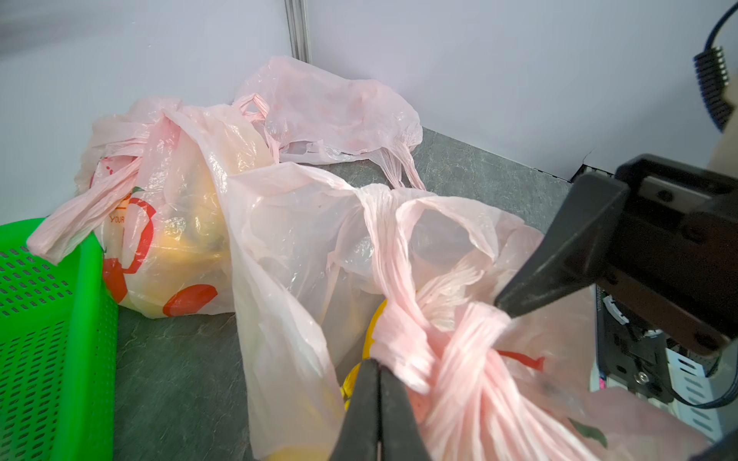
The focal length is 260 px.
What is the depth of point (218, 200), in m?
0.257
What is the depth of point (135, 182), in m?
0.248
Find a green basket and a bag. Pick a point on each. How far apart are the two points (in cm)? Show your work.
Green basket: pixel (70, 426), depth: about 16.0 cm
Bag: pixel (326, 119), depth: about 53.7 cm
Difference across the image: about 33.9 cm
Depth difference = 53.7 - 16.0 = 37.7 cm
Distance = sqrt(difference across the image^2 + depth difference^2) = sqrt(33.9^2 + 37.7^2) = 50.7 cm
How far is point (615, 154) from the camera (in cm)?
51.4
